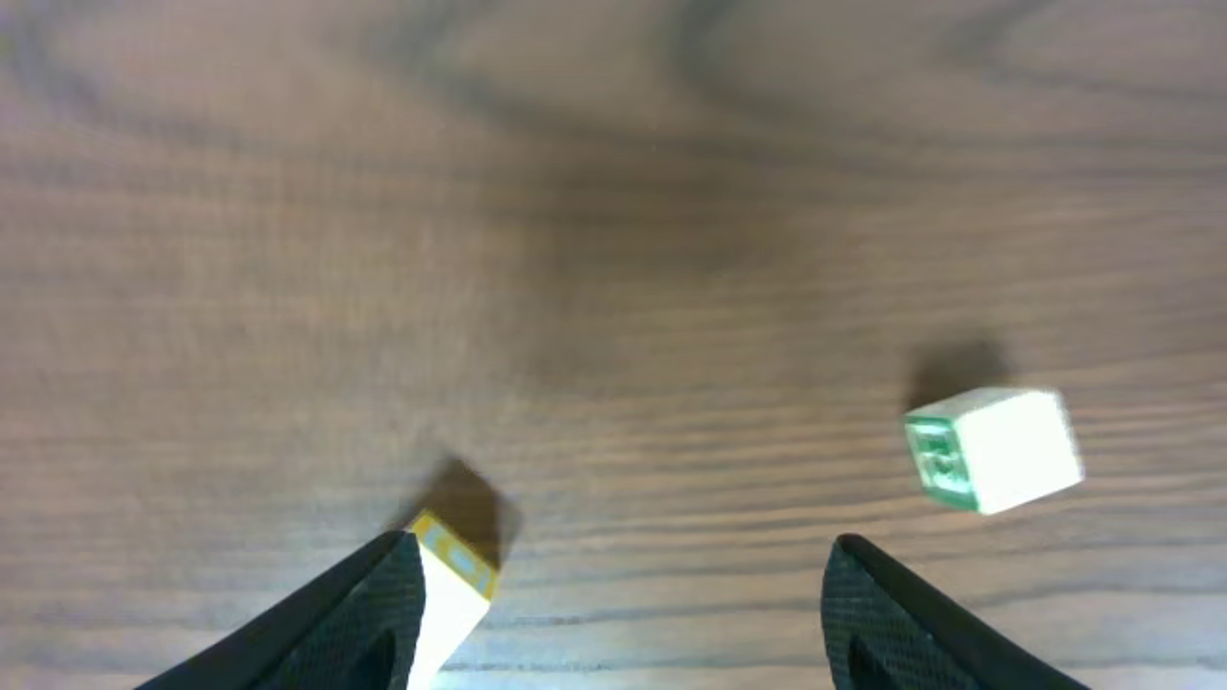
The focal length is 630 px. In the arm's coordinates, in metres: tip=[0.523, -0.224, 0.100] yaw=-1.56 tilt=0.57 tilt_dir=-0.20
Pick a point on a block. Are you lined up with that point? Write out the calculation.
Block: pixel (463, 577)
Going straight down, the gripper lands at: (571, 486)
Error right in the image ~ -0.030 m
Error up in the image ~ -0.021 m
Image right, in the arm's axes = (cos(yaw), sin(yaw)) = (cos(-1.56), sin(-1.56)) = (0.011, -1.000)
Image up, in the arm's axes = (-sin(yaw), cos(yaw)) = (1.000, 0.011)
Move = error right * image right + error up * image up = -0.030 * (0.011, -1.000) + (-0.021) * (1.000, 0.011) = (-0.021, 0.030) m
New position = tip + move = (0.523, -0.224) + (-0.021, 0.030) = (0.502, -0.194) m
Length of the move = sqrt((-0.021)**2 + 0.030**2) = 0.037 m
Lined up (within 0.02 m)? 0.037 >= 0.02, so no
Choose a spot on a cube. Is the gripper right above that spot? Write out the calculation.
Cube: pixel (990, 437)
Going straight down, the gripper lands at: (571, 486)
Error right in the image ~ 0.121 m
Error up in the image ~ 0.017 m
Image right, in the arm's axes = (cos(yaw), sin(yaw)) = (cos(-1.56), sin(-1.56)) = (0.011, -1.000)
Image up, in the arm's axes = (-sin(yaw), cos(yaw)) = (1.000, 0.011)
Move = error right * image right + error up * image up = 0.121 * (0.011, -1.000) + 0.017 * (1.000, 0.011) = (0.018, -0.121) m
New position = tip + move = (0.523, -0.224) + (0.018, -0.121) = (0.541, -0.345) m
Length of the move = sqrt(0.018**2 + (-0.121)**2) = 0.122 m
Lined up (within 0.02 m)? 0.122 >= 0.02, so no
